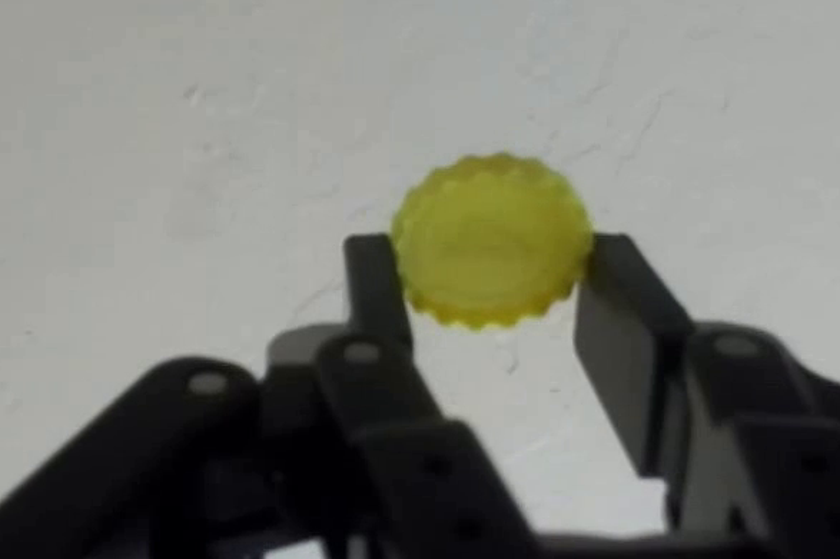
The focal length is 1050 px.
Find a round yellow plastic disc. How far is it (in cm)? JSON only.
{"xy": [491, 223], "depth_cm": 16.9}
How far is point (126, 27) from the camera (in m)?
0.234
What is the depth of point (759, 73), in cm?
38.1
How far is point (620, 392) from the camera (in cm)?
14.7
